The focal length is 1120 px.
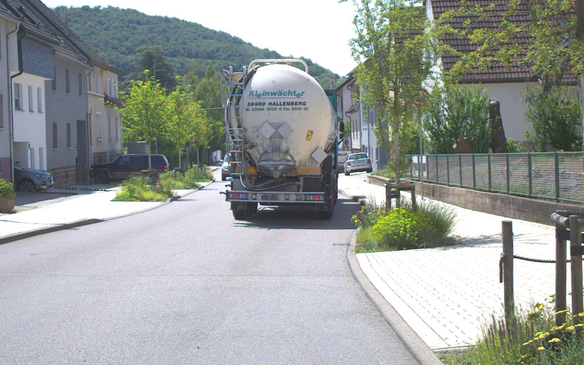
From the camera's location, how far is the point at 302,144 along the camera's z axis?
2573 centimetres

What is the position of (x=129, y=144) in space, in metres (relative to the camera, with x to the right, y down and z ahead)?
(-11.60, -2.71, 79.92)

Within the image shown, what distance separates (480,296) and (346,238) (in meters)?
10.2

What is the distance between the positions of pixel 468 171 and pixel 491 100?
11.2m

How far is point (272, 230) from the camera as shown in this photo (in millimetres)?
24353

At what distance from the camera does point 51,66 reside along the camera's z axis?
4981 cm

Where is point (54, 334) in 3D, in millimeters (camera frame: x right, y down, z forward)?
(-2138, 1358, 10098)

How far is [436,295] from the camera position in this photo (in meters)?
12.5

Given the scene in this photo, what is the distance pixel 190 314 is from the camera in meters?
11.4

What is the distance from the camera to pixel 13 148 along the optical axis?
44.4 m

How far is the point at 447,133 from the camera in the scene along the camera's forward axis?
4154cm

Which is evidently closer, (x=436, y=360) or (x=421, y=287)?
(x=436, y=360)

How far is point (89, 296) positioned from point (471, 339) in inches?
211

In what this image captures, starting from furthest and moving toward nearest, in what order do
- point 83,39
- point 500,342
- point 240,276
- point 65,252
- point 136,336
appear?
point 83,39 > point 65,252 > point 240,276 > point 136,336 > point 500,342

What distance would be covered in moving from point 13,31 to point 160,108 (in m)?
7.28

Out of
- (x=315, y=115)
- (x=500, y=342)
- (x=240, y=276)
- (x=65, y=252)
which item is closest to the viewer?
(x=500, y=342)

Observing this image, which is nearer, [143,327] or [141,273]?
[143,327]

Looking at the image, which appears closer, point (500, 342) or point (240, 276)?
point (500, 342)

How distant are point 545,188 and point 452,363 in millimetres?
13904

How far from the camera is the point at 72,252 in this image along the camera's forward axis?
63.1 feet

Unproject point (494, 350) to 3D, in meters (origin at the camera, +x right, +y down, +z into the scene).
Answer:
(1.52, 1.25, 8.41)

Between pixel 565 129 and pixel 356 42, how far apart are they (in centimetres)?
2331

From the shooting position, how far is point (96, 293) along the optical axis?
44.0 feet
